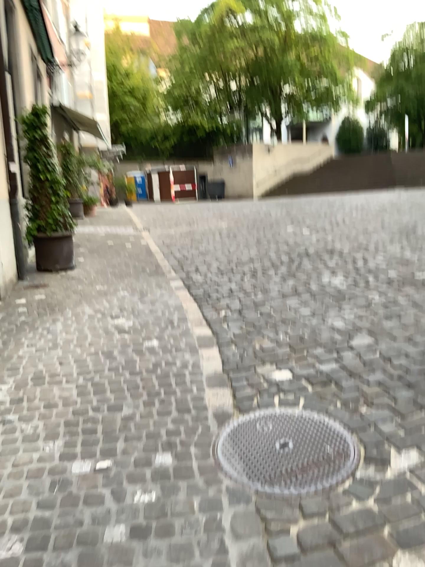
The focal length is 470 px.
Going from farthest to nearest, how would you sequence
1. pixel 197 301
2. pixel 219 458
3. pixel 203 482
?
pixel 197 301 → pixel 219 458 → pixel 203 482

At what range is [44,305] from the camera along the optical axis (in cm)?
480

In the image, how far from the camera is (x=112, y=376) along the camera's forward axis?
3182mm

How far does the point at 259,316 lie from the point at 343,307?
2.64ft

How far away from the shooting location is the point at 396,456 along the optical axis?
7.46 feet

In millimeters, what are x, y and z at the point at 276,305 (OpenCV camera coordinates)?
(627, 236, 4676)

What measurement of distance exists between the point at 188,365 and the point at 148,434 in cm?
88

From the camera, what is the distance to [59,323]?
4.27 metres

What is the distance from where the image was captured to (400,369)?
3.11 m

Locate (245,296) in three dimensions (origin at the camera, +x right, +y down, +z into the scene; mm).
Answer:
(341, 158, 4984)

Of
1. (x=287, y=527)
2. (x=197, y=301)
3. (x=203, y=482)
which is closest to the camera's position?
(x=287, y=527)

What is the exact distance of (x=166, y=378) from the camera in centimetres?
316

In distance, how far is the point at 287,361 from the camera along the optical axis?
11.2ft

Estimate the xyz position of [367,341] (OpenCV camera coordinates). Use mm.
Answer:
(1185, 455, 3633)

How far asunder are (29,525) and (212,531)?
0.75m

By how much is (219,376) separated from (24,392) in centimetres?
126

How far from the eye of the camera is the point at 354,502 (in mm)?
2006

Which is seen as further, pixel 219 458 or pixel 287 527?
pixel 219 458

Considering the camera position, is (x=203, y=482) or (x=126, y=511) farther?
(x=203, y=482)

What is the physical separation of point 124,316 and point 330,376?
2.08 meters

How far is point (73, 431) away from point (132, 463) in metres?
0.44

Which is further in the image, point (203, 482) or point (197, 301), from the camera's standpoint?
point (197, 301)

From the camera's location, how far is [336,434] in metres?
2.48
